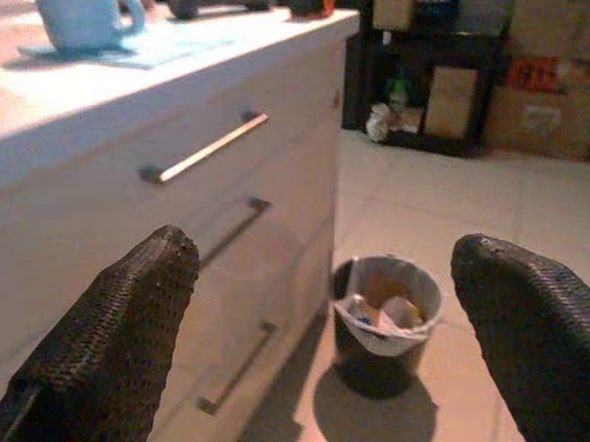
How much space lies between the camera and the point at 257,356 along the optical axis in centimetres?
75.6

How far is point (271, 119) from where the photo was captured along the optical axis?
1.858 ft

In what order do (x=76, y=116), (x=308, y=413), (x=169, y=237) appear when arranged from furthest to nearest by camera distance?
(x=308, y=413) > (x=76, y=116) > (x=169, y=237)

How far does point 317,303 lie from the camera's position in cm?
101.3

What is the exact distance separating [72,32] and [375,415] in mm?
888

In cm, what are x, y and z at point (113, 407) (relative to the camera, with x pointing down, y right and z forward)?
(2.9, -2.8, 6.3)

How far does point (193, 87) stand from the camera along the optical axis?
40.7 cm

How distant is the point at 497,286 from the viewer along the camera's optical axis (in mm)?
83

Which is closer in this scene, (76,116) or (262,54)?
(76,116)

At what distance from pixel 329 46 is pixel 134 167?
466mm

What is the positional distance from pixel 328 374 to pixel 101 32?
32.62 inches

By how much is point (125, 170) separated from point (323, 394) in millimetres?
757

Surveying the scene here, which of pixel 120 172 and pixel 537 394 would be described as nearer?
pixel 537 394

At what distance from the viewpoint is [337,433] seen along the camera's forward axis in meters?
0.873

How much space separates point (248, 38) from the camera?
536 mm

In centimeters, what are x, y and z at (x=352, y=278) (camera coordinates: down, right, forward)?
(13.1, 13.1, 94.9)

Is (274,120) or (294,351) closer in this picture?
(274,120)

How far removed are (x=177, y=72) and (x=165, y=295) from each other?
36.5 cm

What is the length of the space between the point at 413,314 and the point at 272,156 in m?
0.541

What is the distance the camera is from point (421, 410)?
35.95 inches

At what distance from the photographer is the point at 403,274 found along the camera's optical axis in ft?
3.116

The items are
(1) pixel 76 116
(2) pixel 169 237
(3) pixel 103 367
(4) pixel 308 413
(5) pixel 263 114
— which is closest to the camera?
(3) pixel 103 367

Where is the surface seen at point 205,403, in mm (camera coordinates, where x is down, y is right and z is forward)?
(270, -133, 608)
